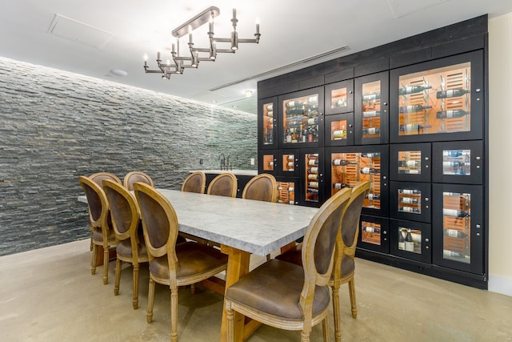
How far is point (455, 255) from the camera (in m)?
2.414
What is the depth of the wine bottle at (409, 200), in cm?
267.2
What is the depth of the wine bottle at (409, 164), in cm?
266.6
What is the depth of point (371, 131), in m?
2.914
